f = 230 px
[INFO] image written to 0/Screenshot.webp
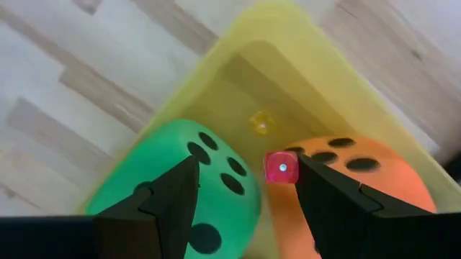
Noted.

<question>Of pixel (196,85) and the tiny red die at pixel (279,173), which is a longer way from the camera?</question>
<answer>Pixel (196,85) is further.</answer>
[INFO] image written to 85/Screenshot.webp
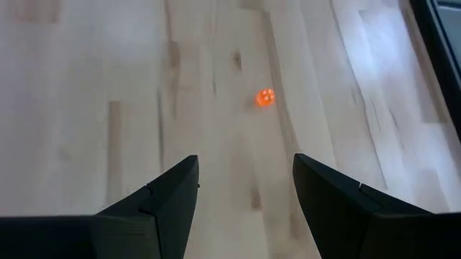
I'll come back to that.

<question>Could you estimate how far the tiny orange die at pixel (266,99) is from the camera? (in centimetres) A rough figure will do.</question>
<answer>That's 25 cm.</answer>
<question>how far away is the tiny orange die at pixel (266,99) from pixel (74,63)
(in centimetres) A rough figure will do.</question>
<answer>They're about 19 cm apart.</answer>
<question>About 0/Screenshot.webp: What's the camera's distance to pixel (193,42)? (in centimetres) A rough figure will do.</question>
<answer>Roughly 17 cm from the viewpoint.</answer>
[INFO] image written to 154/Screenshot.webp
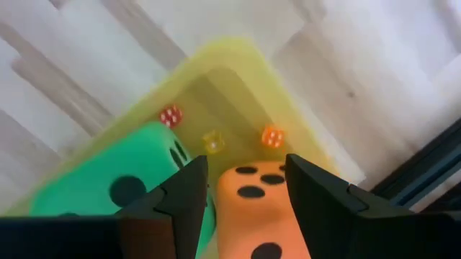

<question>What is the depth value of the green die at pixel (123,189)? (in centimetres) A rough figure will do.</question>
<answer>About 11 cm.</answer>
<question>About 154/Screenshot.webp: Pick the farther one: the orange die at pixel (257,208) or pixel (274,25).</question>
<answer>I think pixel (274,25).</answer>
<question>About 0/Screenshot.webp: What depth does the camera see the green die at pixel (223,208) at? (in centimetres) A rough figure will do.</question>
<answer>I'd say 12 cm.</answer>
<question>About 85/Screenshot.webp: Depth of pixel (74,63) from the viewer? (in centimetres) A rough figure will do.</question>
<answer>21 cm.</answer>
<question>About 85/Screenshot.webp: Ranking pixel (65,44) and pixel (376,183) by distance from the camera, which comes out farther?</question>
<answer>That would be pixel (376,183).</answer>
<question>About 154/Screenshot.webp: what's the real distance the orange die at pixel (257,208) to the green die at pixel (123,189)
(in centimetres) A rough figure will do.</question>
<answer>Best guess: 7 cm.</answer>
